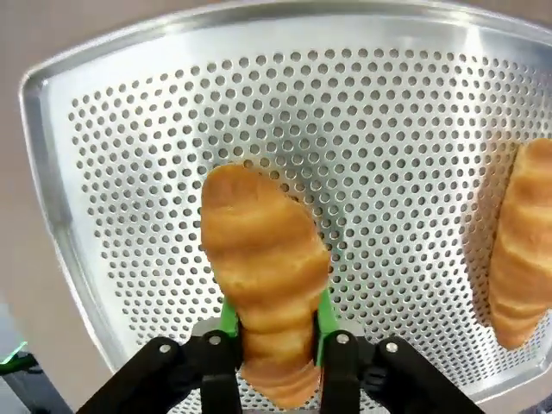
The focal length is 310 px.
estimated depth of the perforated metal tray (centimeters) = 14.4
